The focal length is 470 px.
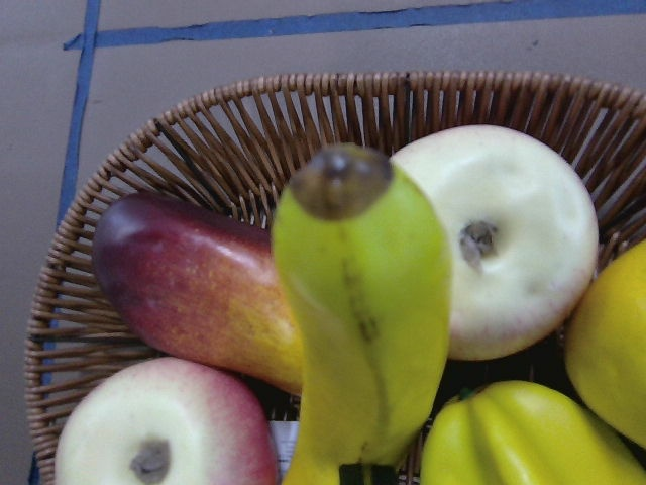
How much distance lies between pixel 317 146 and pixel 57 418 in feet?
0.547

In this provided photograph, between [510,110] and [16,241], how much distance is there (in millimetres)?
269

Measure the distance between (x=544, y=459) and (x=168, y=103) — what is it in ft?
0.776

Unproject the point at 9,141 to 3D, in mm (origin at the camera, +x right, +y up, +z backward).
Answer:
(-188, 59, -278)

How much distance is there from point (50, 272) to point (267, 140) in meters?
0.113

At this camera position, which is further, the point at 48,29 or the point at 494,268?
the point at 48,29

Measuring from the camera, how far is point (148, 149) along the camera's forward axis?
0.693 ft

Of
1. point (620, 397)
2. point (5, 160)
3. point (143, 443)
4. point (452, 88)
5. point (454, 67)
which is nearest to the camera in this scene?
point (620, 397)

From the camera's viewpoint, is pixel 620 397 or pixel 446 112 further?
pixel 446 112

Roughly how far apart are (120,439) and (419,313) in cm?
10.8

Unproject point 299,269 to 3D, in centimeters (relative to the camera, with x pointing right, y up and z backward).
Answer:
(-0.6, -0.7, -11.3)

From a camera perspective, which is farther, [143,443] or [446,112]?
[446,112]

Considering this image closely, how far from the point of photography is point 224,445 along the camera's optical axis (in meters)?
0.155

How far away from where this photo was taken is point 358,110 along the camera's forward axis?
0.638 ft

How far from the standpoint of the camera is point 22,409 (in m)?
0.255

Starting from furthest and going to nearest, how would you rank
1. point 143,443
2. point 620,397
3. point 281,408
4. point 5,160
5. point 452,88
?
point 5,160 > point 281,408 > point 452,88 > point 143,443 > point 620,397

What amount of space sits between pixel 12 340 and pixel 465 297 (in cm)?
25.4

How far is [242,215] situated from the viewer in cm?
22.8

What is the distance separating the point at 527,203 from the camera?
0.440 feet

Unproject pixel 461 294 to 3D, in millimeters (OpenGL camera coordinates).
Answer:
(39, -15, -134)

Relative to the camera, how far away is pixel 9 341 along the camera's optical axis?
0.262m

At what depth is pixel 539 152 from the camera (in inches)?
5.56

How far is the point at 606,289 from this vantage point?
0.137m
